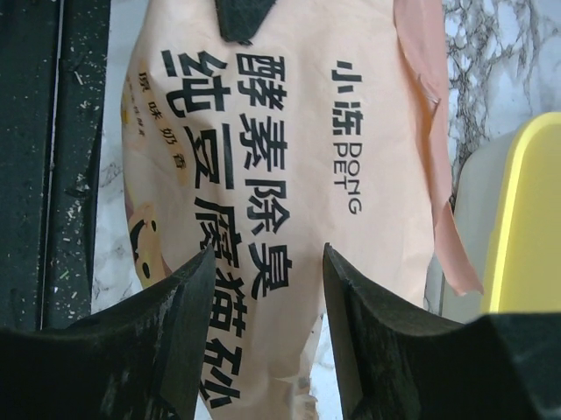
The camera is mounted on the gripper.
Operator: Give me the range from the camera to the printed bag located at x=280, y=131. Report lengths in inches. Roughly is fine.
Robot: Close to 6 inches.
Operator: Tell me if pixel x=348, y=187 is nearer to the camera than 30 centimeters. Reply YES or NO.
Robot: YES
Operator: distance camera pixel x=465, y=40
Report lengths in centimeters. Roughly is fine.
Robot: Around 41 centimeters.
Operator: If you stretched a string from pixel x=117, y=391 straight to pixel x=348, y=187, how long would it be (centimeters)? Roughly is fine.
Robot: 12 centimeters
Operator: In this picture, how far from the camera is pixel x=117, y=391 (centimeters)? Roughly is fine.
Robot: Close to 6 centimeters.
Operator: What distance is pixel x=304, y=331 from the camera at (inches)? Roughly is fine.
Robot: 6 inches.
